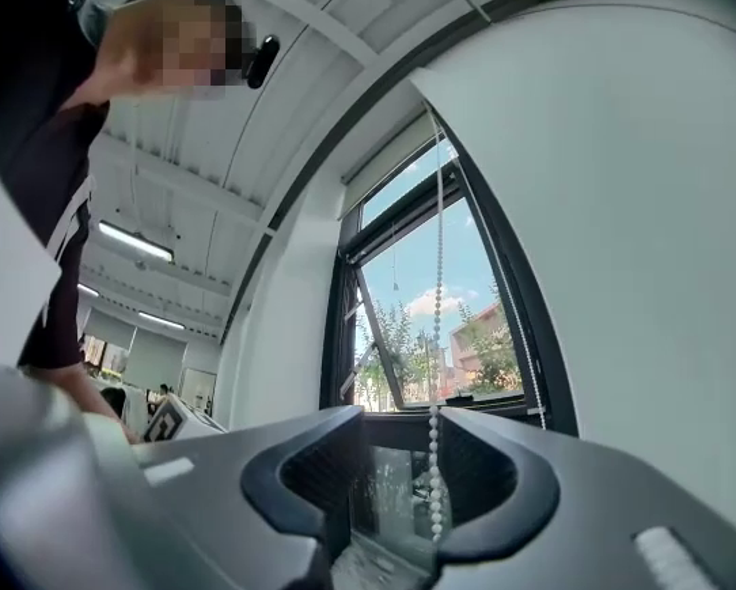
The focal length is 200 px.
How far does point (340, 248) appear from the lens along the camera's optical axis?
104.6 centimetres

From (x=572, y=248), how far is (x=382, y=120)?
124.7 centimetres

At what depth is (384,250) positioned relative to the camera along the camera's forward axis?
956 mm

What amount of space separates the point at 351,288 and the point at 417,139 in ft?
2.645

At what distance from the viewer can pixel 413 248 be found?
840mm

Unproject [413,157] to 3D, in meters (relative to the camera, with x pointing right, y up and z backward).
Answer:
(0.193, 0.646, -0.848)

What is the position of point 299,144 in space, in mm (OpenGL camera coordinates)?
(-550, 1144, -1383)

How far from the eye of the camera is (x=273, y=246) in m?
1.836

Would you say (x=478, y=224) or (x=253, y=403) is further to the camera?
(x=253, y=403)

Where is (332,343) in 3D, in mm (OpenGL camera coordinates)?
(-148, -194, -819)

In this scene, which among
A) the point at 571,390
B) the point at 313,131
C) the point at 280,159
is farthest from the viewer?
the point at 280,159

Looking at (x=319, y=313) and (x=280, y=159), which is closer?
(x=319, y=313)

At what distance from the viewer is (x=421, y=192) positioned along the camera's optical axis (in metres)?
0.713

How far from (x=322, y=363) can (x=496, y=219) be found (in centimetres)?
75.0

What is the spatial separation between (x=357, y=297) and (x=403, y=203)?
49.1cm

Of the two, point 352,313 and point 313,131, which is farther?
point 313,131

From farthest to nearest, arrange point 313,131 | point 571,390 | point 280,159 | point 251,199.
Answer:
point 251,199 > point 280,159 > point 313,131 > point 571,390

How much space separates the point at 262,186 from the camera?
170.8 centimetres

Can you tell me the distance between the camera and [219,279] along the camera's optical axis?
2926mm

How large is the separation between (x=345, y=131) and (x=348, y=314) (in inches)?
48.50

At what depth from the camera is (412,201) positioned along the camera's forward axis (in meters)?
0.750

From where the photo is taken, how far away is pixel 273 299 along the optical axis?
2.474 feet

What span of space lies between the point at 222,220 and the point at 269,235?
0.606m
